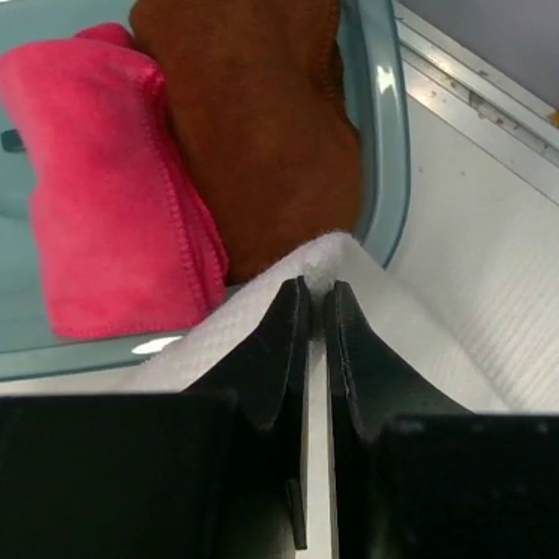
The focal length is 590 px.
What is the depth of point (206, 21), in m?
0.277
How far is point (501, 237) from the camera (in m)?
0.341
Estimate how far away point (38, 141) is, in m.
0.271
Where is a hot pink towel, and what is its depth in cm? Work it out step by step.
Pixel: (134, 261)
Edges: (78, 34), (147, 330)
Size in pixels = √((147 - 78)² + (330 - 34)²) = 304 px
Physical size ≈ 14.3 cm
Depth = focal length · physical size / size in pixels = 590 · 14.3 / 304 = 27.8 cm
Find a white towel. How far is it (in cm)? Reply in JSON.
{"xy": [433, 357], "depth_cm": 32.9}
